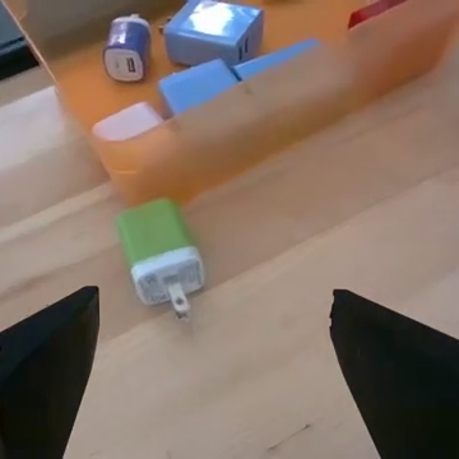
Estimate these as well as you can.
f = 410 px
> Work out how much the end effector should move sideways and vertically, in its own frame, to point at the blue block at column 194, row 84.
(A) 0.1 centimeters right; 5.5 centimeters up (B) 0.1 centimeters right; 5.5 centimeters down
(A) 0.1 centimeters right; 5.5 centimeters up
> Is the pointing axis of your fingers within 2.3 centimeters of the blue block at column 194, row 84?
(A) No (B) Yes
(A) No
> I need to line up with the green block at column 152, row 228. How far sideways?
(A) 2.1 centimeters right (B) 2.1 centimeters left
(B) 2.1 centimeters left
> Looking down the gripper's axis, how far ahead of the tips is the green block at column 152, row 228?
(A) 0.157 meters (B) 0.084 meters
(B) 0.084 meters
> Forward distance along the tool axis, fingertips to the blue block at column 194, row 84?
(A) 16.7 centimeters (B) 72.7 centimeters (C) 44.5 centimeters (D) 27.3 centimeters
(A) 16.7 centimeters
